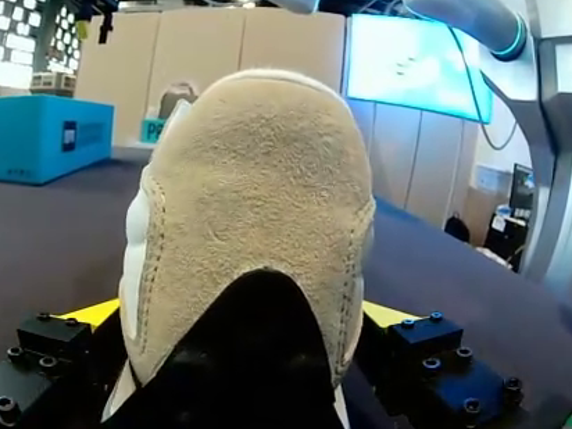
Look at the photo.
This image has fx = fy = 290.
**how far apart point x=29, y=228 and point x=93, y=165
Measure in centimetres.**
38.6

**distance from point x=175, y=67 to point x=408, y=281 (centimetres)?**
242.5

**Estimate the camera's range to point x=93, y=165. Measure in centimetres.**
52.9

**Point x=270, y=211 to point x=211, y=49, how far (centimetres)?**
242.4

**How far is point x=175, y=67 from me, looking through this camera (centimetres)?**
206.5

